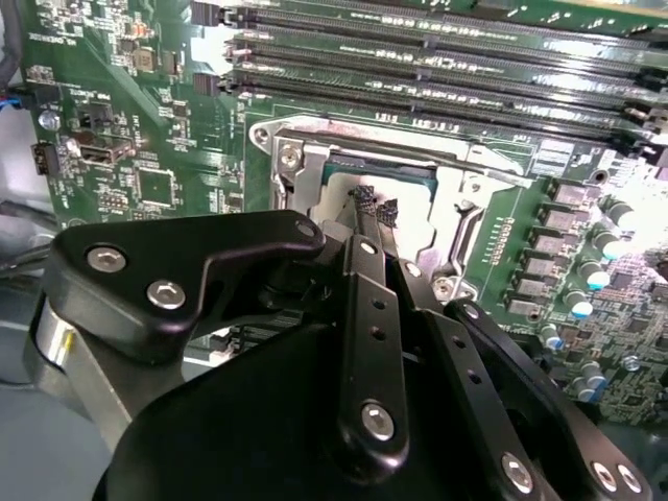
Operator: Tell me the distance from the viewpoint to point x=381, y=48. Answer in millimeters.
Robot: Somewhere near 135 millimeters.
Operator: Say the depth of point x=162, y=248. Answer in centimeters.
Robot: Roughly 8.1 centimeters.
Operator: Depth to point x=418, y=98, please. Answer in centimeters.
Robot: I'd say 14.2 centimeters.
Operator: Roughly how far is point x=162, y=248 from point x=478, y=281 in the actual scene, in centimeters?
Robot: It comes to 13.6 centimeters.
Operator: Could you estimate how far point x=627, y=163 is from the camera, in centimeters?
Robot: 14.6 centimeters, roughly.
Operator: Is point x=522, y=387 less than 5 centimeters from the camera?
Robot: no
